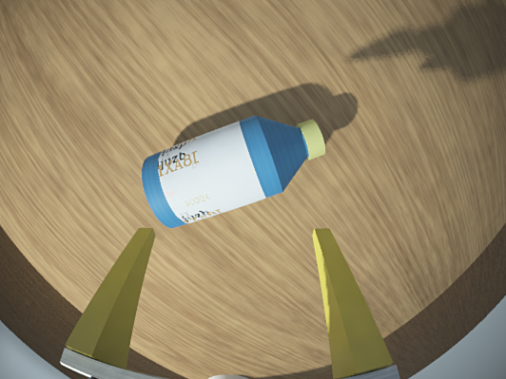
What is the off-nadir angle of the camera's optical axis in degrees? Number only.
21
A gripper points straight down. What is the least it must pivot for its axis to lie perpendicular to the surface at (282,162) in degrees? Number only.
36
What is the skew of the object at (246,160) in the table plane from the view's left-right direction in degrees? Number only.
19
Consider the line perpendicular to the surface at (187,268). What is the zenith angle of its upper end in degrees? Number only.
0
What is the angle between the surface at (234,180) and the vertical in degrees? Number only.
87
